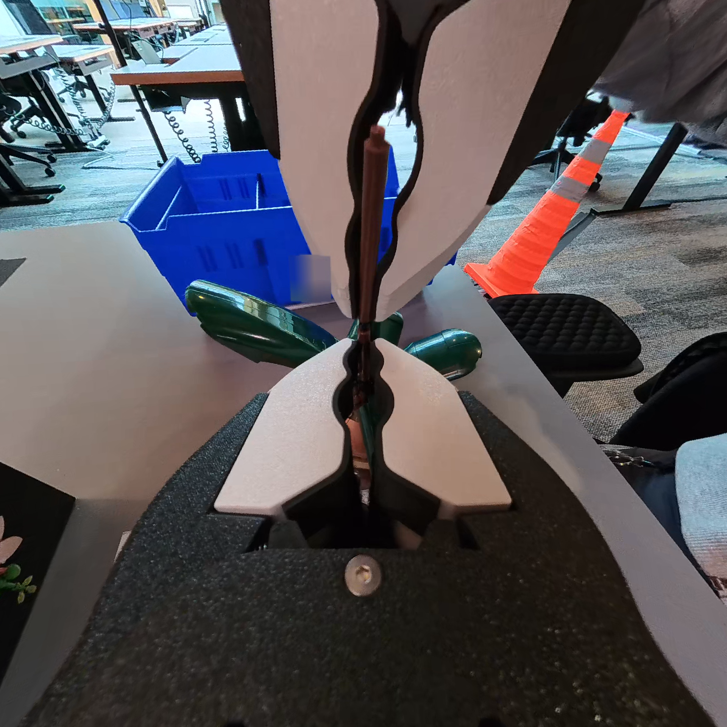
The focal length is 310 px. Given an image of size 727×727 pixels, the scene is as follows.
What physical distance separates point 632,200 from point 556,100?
9.263ft

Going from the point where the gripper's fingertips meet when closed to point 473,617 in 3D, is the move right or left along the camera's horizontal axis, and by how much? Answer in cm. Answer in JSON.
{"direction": "right", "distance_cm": 1.6}

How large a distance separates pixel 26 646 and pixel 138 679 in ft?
0.722

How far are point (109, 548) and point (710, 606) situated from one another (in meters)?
0.352

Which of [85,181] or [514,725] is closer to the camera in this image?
[514,725]

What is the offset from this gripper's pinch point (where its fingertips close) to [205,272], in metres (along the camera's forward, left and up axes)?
(0.135, 0.145, 0.075)

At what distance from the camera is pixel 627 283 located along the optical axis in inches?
60.69

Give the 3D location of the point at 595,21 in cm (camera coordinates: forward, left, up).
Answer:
(6.2, -4.7, 6.9)

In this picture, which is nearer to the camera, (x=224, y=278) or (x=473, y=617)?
(x=473, y=617)

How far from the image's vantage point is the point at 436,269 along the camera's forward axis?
10.3 cm

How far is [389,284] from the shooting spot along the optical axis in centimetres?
10.5

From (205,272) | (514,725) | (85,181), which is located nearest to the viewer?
(514,725)

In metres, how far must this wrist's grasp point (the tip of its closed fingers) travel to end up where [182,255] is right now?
0.213

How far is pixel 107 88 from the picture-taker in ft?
12.304

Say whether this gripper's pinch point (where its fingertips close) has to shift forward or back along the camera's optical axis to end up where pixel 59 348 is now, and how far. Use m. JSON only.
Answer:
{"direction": "forward", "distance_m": 0.162}

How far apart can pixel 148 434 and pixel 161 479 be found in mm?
44

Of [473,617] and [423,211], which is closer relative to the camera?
[473,617]

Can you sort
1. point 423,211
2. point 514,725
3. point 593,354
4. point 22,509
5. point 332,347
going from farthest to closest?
point 593,354 > point 22,509 > point 332,347 > point 423,211 > point 514,725

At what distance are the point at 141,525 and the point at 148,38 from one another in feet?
21.695

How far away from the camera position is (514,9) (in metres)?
0.062

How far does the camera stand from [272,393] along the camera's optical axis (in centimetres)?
9.6

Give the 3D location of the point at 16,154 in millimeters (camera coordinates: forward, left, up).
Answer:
(2435, 2771, 1667)

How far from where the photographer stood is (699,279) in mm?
1556

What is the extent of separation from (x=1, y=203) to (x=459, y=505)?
356.3cm

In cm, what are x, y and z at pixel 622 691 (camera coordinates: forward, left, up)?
(3.8, -3.2, -4.1)

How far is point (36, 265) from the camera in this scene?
1.341 feet

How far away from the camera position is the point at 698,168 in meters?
2.605
